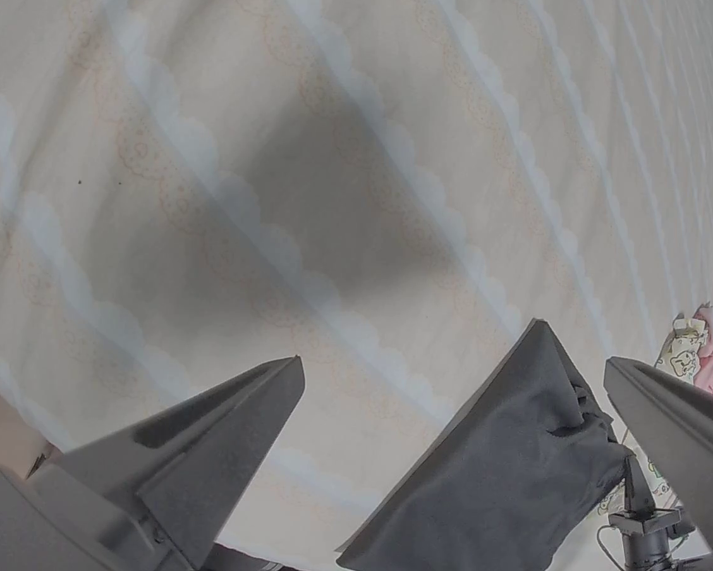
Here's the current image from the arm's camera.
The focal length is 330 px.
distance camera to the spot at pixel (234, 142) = 12.8 centimeters
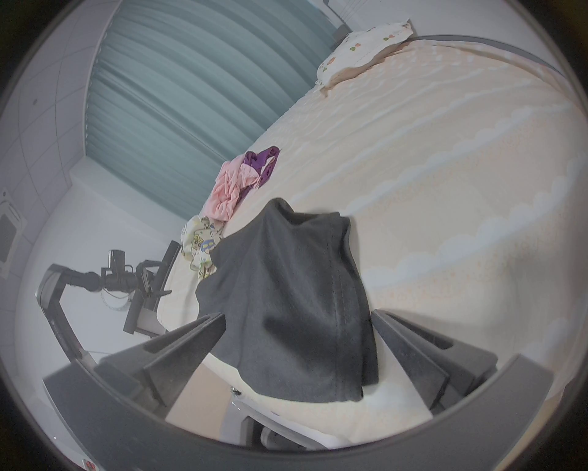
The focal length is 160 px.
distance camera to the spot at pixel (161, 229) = 220.0 centimeters
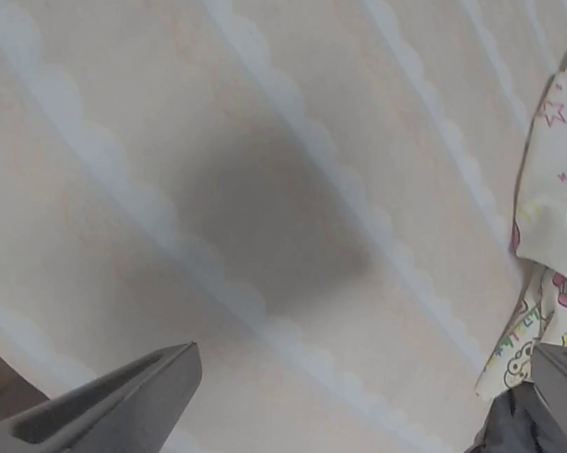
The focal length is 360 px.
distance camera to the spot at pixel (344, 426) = 20.4 centimeters
